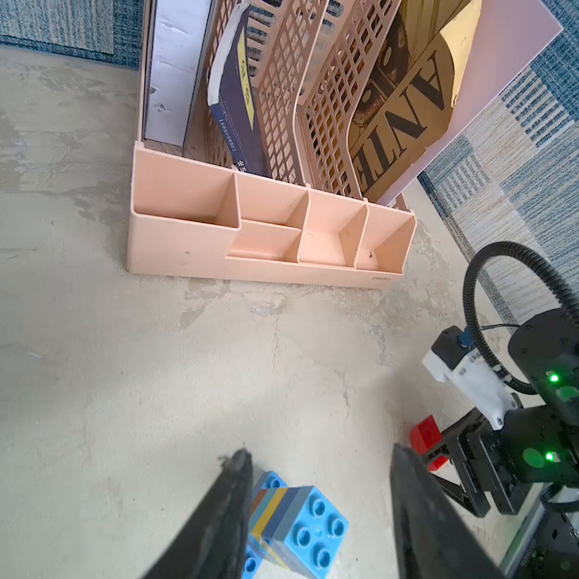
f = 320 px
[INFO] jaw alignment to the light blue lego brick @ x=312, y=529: Left: 1cm, down: 11cm
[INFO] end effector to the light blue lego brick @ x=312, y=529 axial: 4cm
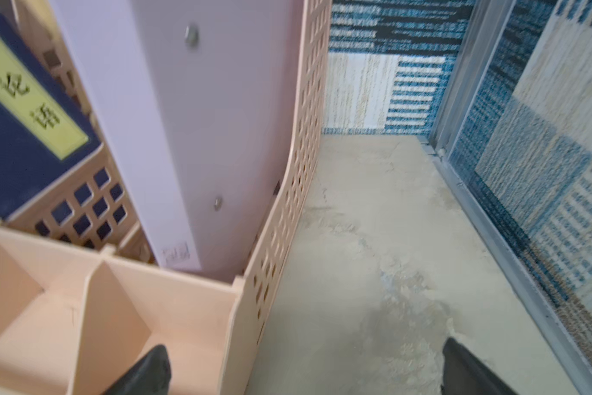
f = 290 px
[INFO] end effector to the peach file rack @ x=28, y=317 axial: 8cm
